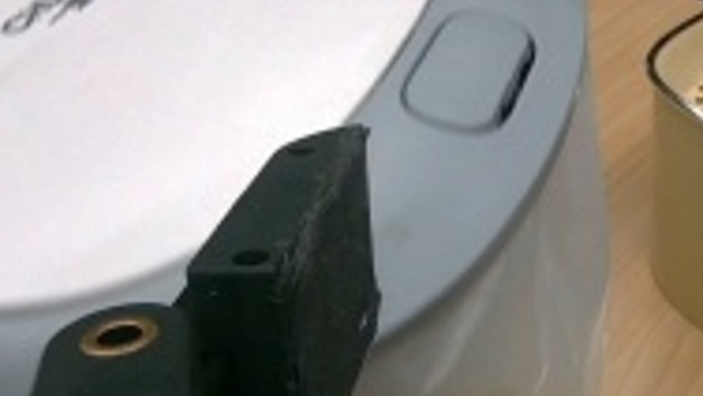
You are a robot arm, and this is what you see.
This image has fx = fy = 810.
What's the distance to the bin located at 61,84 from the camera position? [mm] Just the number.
176

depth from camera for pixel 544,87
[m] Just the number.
0.162

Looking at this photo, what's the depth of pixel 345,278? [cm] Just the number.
9.8

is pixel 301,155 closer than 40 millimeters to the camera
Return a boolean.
False

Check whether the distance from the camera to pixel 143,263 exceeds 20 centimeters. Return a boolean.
False

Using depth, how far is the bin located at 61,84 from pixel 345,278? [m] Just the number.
0.102

